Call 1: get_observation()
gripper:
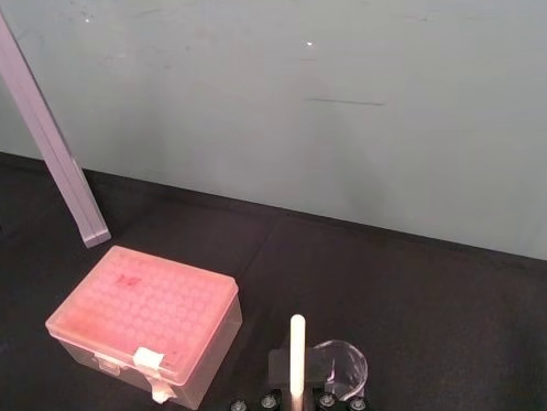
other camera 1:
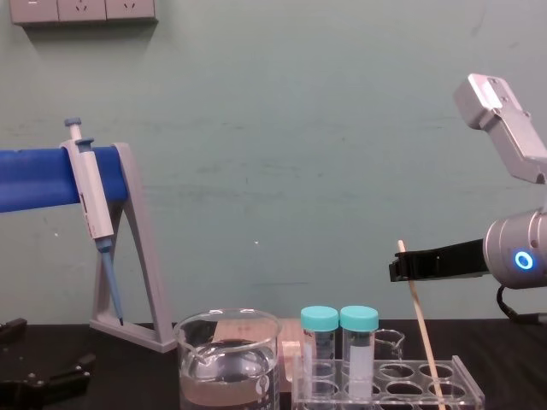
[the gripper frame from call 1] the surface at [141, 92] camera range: 31.7 in.
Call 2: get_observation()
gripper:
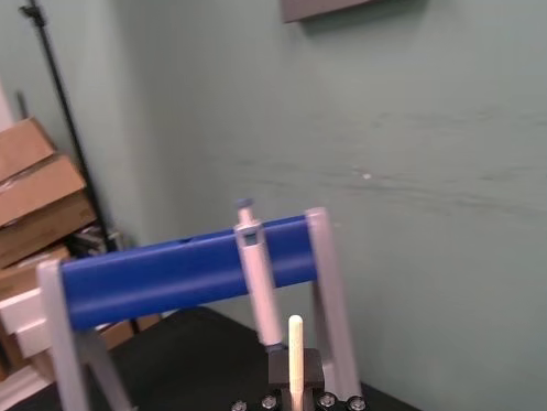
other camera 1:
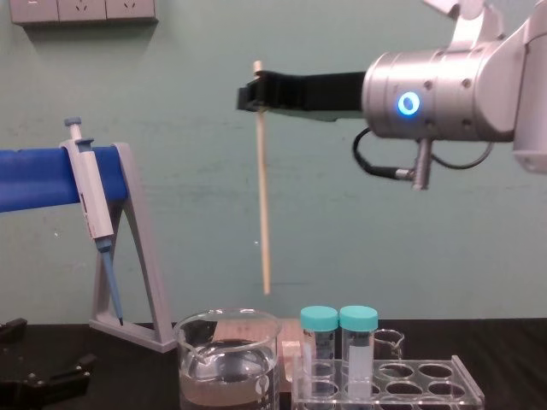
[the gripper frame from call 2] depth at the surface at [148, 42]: 45.0 in.
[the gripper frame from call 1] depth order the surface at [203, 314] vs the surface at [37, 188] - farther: The surface at [37, 188].
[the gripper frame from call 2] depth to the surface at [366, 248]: 34.0 in.
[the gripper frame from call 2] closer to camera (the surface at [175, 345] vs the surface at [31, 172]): The surface at [175, 345].
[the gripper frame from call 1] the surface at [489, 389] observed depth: 11.6 in.
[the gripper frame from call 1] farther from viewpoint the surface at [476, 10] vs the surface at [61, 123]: The surface at [61, 123].
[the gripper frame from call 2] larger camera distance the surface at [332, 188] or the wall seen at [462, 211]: The surface at [332, 188].
